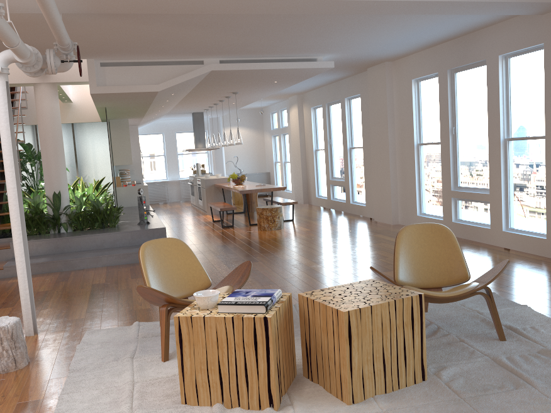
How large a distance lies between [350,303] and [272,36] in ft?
14.2

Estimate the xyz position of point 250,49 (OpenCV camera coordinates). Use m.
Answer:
(-0.33, -2.04, 7.27)

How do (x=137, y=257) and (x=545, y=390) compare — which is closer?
(x=545, y=390)

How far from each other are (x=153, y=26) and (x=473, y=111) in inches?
167

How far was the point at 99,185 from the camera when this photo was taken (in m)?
11.0

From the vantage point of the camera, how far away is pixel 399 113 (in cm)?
911

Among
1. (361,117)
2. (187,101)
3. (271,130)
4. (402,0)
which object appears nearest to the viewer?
(402,0)

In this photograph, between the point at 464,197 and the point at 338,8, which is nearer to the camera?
the point at 338,8

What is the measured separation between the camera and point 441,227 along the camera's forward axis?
4302 millimetres

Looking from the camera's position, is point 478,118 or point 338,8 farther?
point 478,118

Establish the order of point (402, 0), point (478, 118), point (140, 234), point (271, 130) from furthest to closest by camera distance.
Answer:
point (271, 130) → point (140, 234) → point (478, 118) → point (402, 0)

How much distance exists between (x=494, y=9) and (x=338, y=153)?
6.54 meters

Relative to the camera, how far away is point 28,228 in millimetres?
8258

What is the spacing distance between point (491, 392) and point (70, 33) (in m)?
5.09

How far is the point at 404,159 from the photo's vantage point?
9.08m

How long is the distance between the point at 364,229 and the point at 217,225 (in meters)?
3.13

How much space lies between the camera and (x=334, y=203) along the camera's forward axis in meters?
12.3

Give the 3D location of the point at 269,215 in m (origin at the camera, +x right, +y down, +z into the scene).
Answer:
(-0.10, 0.15, 9.68)

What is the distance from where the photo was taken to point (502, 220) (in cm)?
686

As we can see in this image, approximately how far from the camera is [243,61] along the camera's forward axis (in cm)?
795

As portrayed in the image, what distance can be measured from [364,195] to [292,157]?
13.0 ft

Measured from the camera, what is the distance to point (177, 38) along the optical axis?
6.30 metres

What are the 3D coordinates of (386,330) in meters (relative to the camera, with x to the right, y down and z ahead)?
(0.61, 0.68, 3.04)
